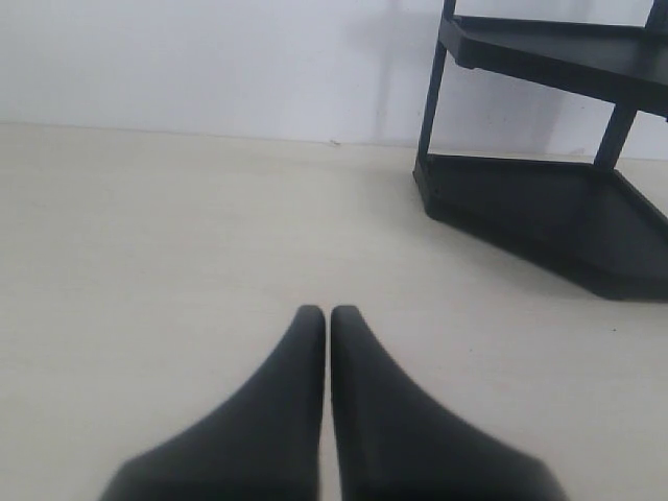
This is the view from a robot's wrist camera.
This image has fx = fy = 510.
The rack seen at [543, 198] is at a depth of 556 millimeters.
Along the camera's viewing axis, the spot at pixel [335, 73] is 645 millimeters out.
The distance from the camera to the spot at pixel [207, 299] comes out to 411 millimeters.
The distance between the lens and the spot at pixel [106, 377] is 342 millimeters.
